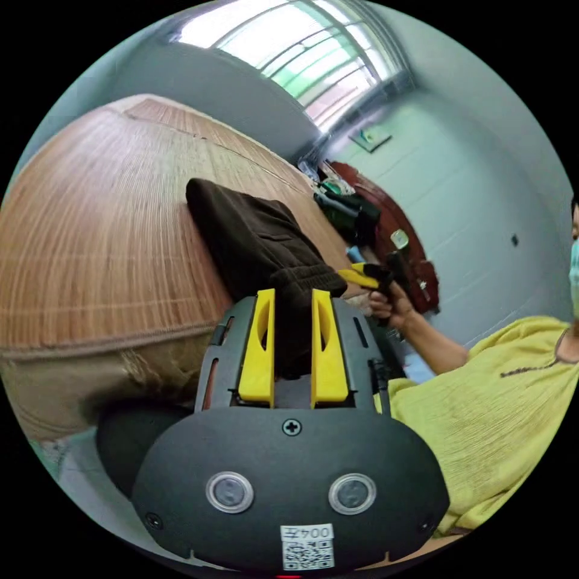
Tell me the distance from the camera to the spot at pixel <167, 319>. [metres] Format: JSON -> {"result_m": 0.16}
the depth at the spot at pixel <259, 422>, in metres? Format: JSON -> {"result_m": 0.05}
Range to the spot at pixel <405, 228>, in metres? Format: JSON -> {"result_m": 1.46}
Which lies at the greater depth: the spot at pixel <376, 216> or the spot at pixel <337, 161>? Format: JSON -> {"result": "spot at pixel <337, 161>"}
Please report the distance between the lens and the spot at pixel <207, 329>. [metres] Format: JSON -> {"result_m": 0.19}
